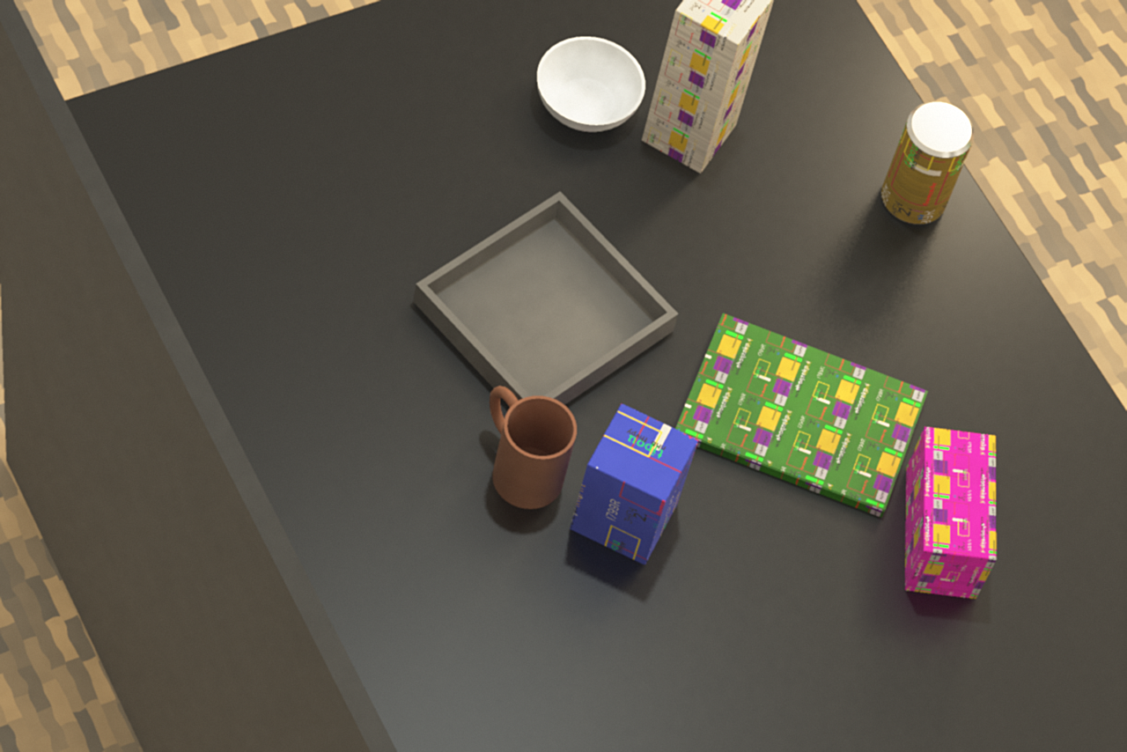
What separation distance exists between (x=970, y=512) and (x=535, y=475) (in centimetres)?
39.6

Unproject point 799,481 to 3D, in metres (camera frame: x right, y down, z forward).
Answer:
(0.220, 0.098, 2.966)

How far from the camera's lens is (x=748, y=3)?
2.994m

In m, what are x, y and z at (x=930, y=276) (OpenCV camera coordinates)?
(0.358, -0.098, 3.117)

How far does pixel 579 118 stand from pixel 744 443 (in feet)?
1.298

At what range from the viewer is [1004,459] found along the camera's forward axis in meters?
3.018

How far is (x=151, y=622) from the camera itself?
321.0cm

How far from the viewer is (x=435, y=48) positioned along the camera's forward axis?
3182 millimetres

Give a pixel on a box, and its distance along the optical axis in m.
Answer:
(950,512), 2.888 m

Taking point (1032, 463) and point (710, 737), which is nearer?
point (710, 737)

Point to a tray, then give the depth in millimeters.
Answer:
(545, 305), 3037 millimeters

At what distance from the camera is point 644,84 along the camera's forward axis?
10.314ft

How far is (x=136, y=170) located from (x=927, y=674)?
890mm

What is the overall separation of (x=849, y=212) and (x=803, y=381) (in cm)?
21.5

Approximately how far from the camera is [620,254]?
3044mm

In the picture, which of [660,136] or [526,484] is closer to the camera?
[526,484]

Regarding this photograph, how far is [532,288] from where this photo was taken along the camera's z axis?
9.988ft

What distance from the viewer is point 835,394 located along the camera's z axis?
3016 mm
